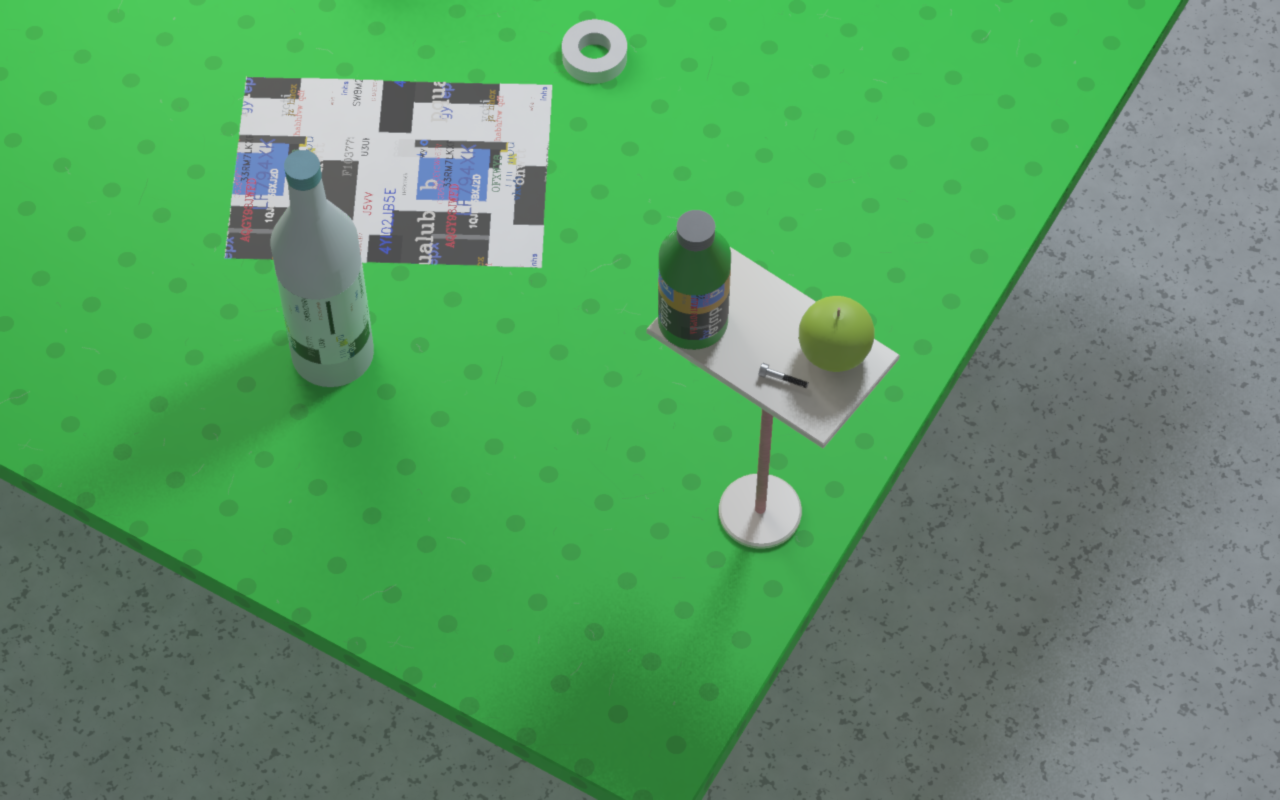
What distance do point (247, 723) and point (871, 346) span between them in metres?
1.372

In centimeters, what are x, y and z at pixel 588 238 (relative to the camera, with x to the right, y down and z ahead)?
(-4.8, -15.2, 288.8)

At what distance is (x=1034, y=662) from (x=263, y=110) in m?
1.215

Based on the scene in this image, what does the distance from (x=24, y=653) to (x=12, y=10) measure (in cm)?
92.1

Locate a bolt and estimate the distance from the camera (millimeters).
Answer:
(781, 376), 2461 millimeters

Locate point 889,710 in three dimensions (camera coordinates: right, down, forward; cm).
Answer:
(29.2, 36.3, 359.5)

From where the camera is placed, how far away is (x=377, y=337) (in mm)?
2832

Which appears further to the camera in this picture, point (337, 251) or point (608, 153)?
point (608, 153)

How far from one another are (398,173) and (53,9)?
1.307 feet

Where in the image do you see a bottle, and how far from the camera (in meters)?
[694,283], 2.399 meters

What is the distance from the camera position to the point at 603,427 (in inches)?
109.62

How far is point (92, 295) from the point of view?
2.855 m

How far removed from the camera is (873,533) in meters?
3.713

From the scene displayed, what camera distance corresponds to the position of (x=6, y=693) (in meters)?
3.604

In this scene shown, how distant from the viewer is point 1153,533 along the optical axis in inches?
146.20

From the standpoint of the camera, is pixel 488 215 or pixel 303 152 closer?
pixel 303 152

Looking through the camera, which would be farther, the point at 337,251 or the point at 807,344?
the point at 337,251

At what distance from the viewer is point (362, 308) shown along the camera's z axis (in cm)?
273.5

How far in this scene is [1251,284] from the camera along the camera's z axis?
12.775 feet
